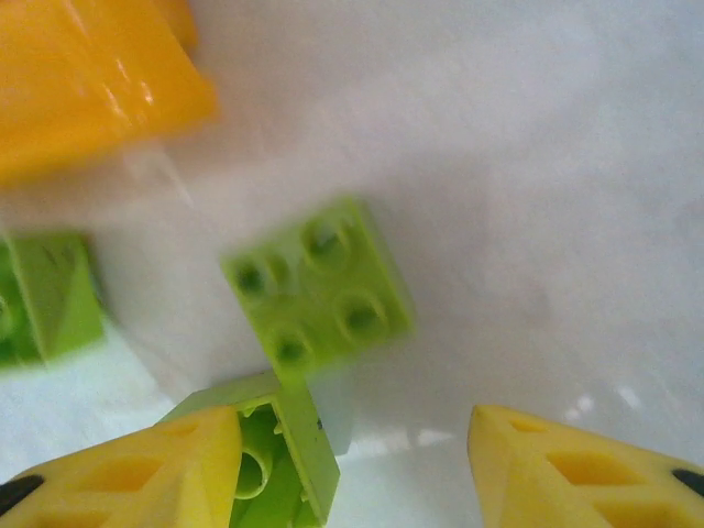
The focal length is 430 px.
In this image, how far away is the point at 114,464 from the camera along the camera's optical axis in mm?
70

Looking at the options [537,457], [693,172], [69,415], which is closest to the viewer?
[537,457]

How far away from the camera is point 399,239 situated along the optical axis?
0.103 metres

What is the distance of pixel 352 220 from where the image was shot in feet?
0.282

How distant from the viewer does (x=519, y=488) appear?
68 millimetres

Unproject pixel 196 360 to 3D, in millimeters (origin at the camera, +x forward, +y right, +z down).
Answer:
(117, -41, 26)

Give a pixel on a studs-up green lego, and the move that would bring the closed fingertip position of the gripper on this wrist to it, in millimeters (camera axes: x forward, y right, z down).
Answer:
[319, 288], offset (-6, -7, -30)

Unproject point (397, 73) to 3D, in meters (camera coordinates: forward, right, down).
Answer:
(0.097, 0.011, -0.043)

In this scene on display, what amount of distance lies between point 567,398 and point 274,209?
84 mm

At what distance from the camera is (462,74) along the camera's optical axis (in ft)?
0.311

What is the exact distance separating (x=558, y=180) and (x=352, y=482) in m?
0.091

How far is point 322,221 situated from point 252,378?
50 millimetres

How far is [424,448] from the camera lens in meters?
0.110

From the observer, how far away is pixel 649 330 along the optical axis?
0.096 meters

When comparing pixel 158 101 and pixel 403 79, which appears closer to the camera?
pixel 158 101

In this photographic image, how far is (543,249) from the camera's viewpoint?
98 millimetres

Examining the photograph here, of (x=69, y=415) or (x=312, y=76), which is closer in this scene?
(x=312, y=76)

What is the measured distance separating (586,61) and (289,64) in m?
0.065
